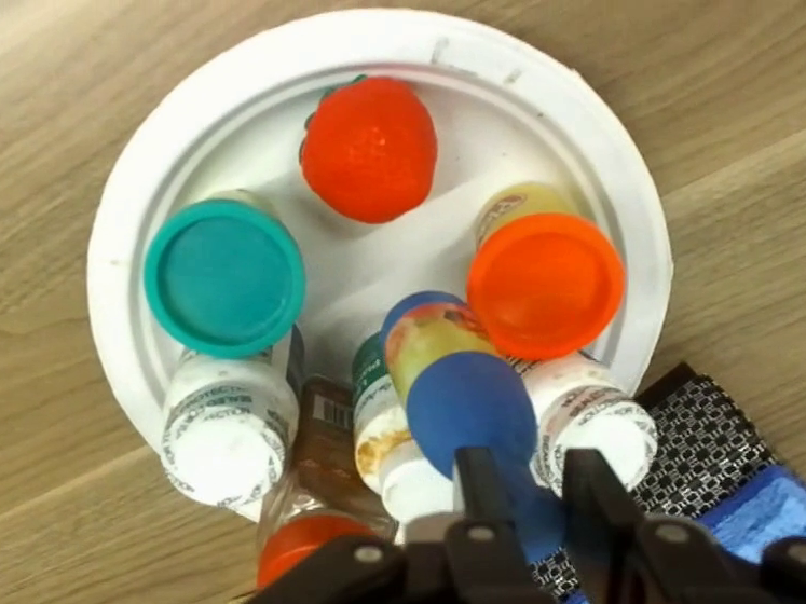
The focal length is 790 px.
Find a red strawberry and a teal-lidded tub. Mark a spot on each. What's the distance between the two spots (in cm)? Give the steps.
Red strawberry: at (370, 151), depth ≈ 24.7 cm
Teal-lidded tub: at (222, 276), depth ≈ 25.3 cm
Difference in the image plane ≈ 6.1 cm
Depth difference = 25.3 − 24.7 = 0.6 cm
Total distance = √(difference in the image plane² + depth difference²) = √(6.1² + 0.6²) = 6.1 cm
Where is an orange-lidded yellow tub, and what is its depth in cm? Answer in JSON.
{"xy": [545, 285], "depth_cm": 26.2}
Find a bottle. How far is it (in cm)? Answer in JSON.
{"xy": [465, 400], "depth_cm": 19.3}
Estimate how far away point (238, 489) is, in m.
0.260
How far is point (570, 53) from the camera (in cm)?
27.6
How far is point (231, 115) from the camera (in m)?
0.262
